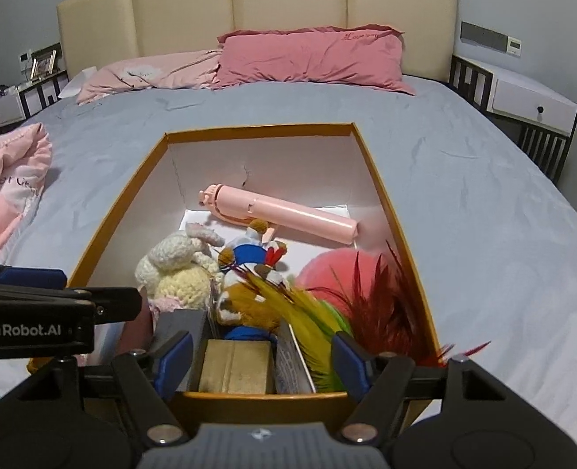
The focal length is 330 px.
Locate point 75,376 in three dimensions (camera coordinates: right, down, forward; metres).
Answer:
(-0.054, 0.035, 0.065)

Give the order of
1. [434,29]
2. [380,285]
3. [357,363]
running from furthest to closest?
[434,29], [380,285], [357,363]

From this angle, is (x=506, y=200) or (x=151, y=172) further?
(x=506, y=200)

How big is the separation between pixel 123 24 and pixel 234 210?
1.426 m

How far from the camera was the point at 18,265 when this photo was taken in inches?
13.60

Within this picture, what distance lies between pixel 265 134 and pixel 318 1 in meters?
1.134

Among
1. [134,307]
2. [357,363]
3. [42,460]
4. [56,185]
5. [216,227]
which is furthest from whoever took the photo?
[56,185]

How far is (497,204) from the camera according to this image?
455 millimetres

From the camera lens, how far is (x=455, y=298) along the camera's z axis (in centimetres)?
30.6

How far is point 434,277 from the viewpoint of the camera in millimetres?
330

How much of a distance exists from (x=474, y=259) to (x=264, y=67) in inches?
37.83

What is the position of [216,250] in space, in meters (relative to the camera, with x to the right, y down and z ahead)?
(-0.069, 0.015, 0.312)

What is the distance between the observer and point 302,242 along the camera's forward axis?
0.362m

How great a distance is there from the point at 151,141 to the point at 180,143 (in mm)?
356

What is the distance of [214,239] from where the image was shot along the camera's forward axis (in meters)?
0.271

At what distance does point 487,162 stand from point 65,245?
760 mm

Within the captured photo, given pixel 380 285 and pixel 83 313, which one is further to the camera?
pixel 380 285

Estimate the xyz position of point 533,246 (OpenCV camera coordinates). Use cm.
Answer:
(34.7, 1.0, 37.2)

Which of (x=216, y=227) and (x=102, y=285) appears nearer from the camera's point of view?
(x=102, y=285)

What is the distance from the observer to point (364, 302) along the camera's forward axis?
18.9 cm

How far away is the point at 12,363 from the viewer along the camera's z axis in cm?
23.4

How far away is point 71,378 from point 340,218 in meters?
0.299

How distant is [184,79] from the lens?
105.3 cm
